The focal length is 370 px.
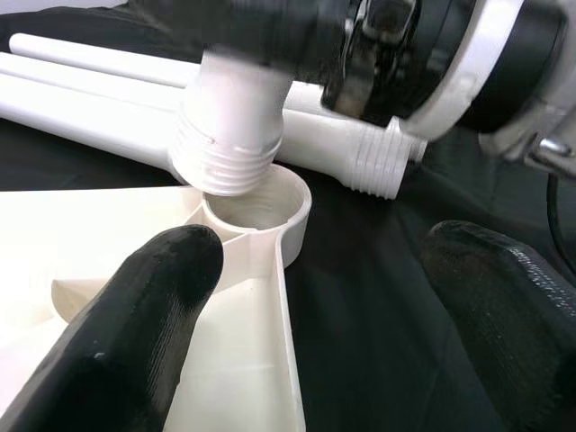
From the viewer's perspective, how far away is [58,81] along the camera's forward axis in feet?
0.913

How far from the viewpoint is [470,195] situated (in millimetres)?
263

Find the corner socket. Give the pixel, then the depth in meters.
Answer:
(262,202), 0.220 meters

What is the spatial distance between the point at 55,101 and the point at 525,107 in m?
0.291

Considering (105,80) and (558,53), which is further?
(105,80)

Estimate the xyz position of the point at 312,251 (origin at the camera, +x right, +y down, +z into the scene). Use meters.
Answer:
(0.013, 0.022, 0.219)

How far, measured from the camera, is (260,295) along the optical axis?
0.178 metres

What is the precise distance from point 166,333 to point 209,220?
0.121 metres

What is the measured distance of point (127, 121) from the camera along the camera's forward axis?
245 millimetres

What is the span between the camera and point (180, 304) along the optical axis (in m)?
0.072

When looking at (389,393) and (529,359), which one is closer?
(529,359)

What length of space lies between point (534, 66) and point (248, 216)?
0.515 ft

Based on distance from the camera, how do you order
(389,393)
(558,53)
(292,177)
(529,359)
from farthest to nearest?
(292,177) > (389,393) > (558,53) > (529,359)

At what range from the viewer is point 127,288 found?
64 millimetres

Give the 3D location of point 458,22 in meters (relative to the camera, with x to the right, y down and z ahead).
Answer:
(0.046, -0.052, 0.098)

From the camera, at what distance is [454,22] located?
0.098 metres

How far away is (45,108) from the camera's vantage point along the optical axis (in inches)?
10.22
